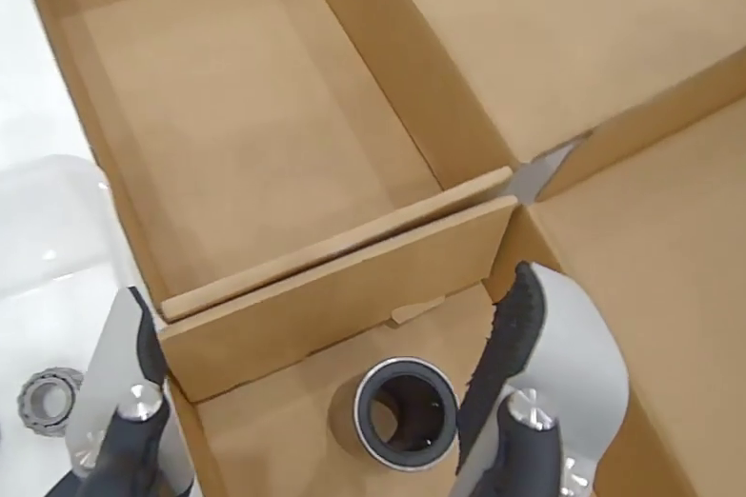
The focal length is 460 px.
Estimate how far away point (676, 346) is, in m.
0.212
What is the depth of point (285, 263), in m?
0.222
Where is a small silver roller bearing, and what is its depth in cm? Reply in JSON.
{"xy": [46, 398], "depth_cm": 25.5}
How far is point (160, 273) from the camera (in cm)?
28.2
